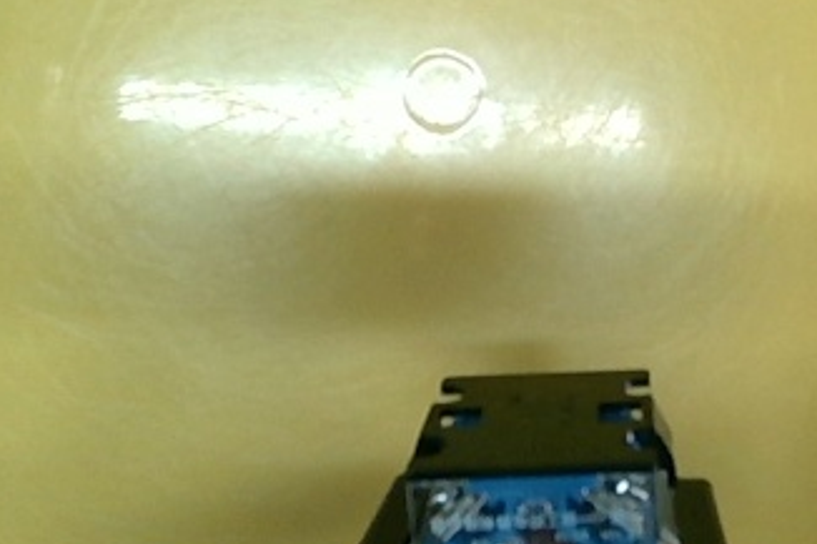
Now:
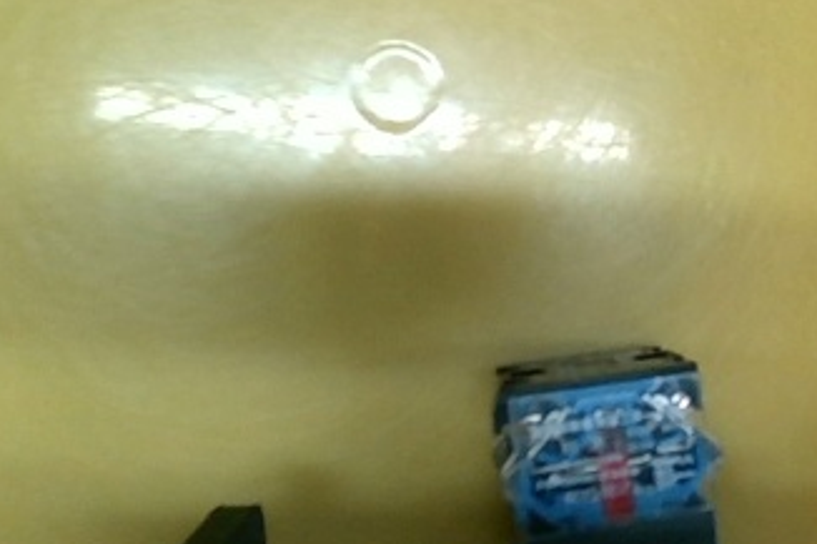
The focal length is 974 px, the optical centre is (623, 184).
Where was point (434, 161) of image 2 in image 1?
[477, 158]
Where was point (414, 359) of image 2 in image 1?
[463, 337]
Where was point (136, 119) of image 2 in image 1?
[211, 127]
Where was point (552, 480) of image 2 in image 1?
moved
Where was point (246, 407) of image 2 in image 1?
[315, 383]
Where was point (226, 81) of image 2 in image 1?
[290, 91]
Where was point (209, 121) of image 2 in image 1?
[275, 127]
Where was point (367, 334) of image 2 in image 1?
[420, 316]
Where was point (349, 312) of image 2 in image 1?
[404, 296]
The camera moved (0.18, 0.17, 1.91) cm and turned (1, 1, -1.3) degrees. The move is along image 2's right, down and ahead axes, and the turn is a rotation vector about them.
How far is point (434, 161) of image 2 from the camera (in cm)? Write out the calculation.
Same point in image 1: (477, 158)
Lens distortion: small
Corrected for the turn = (477, 158) rotated by (-1, -1, 1.3) degrees = (460, 171)
Shift in x = 460 - 434 = 26 px
Pixels from centre = 460 - 623 = -163 px
Depth = (focal length * move right - pixels from centre * move ahead) / shift = (974 * 0.18 - (-163) * 1.91) / 26 = (175.32 - (-311.33)) / 26 = 486.65 / 26 = 18.7 cm
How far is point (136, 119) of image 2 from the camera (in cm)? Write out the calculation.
Same point in image 1: (211, 127)
Lens distortion: small
Corrected for the turn = (211, 127) rotated by (-1, -1, 1.3) degrees = (192, 134)
Shift in x = 192 - 136 = 56 px
Pixels from centre = 192 - 623 = -431 px
Depth = (focal length * move right - pixels from centre * move ahead) / shift = (974 * 0.18 - (-431) * 1.91) / 56 = (175.32 - (-823.21)) / 56 = 998.53 / 56 = 17.8 cm
